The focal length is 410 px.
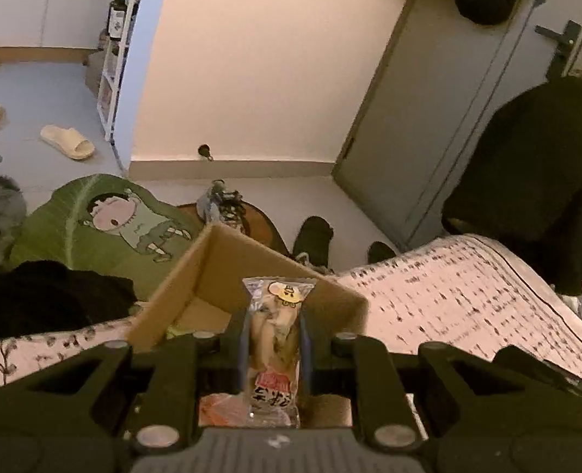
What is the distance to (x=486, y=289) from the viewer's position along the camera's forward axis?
1.861 feet

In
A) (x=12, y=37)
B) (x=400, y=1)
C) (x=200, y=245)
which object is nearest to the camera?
(x=200, y=245)

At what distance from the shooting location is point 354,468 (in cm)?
5.3

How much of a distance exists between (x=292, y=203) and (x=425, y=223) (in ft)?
1.627

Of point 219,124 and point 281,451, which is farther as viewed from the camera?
point 219,124

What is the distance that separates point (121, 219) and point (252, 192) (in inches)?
20.27

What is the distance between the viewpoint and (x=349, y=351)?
0.320 ft

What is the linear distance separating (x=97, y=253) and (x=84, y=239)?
63mm

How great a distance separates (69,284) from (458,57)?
4.430ft

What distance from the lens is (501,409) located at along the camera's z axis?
0.207 feet

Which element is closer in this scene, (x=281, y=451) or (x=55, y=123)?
(x=281, y=451)

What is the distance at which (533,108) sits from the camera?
2.210 feet

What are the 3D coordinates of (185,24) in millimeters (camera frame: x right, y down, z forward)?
(-300, -606, 1020)

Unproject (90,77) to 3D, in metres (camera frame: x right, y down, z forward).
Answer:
(-0.941, -0.744, 1.628)

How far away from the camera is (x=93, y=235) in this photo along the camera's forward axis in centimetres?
99.8

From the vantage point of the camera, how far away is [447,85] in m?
1.275

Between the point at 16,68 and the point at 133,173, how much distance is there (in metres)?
1.146

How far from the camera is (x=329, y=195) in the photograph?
1.632 m

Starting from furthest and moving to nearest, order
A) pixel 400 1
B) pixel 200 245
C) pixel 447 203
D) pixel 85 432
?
pixel 400 1 → pixel 447 203 → pixel 200 245 → pixel 85 432

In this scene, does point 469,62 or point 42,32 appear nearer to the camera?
point 469,62

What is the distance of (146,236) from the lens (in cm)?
106.9

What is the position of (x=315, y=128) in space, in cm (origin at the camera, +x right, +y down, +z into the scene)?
(9.8, -42.2, 155.4)

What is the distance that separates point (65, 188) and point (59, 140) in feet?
0.796
